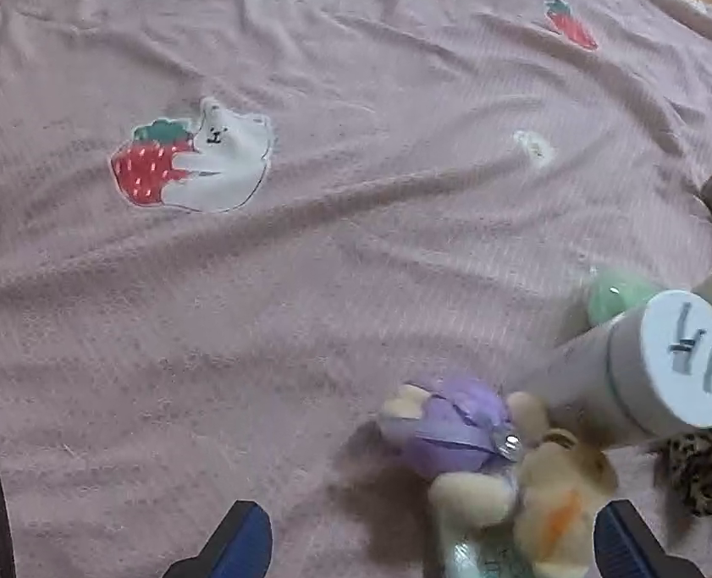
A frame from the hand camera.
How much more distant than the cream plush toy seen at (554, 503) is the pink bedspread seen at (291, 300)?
Something like 3.2 inches.
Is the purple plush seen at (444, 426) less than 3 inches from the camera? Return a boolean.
false
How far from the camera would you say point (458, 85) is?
Looks like 14.0 inches.
